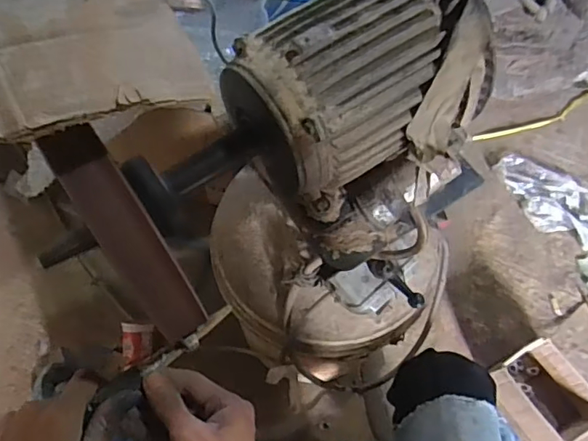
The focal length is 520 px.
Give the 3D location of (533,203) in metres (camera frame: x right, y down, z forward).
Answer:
(0.503, -0.033, 1.156)

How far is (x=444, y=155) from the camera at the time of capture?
1.287ft

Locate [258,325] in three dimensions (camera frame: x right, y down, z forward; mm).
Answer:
(-47, 134, 656)

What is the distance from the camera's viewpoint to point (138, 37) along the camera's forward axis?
0.29m

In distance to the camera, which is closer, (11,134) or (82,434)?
(11,134)

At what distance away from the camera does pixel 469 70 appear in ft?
1.26

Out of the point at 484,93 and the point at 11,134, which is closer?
the point at 11,134

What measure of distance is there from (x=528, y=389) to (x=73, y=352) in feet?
2.83

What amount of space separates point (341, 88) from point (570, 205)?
3.189 ft

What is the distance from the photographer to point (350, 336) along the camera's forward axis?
63.7 centimetres

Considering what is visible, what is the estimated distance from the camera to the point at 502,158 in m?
1.21

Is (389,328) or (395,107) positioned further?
(389,328)

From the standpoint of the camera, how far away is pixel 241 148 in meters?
0.39

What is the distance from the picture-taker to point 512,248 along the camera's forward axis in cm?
112.3

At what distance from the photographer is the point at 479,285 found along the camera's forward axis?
3.541ft

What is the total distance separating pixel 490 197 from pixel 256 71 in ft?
3.00

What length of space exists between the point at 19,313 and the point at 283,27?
2.933ft

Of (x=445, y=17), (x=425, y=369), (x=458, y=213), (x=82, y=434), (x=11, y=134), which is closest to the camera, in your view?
(x=11, y=134)

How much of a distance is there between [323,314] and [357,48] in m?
0.35

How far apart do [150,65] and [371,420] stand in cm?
84.1

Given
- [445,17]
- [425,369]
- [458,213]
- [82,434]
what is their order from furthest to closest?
[458,213], [425,369], [445,17], [82,434]

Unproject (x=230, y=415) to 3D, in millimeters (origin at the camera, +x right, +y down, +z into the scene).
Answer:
(-46, 137, 357)

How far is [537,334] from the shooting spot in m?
1.04
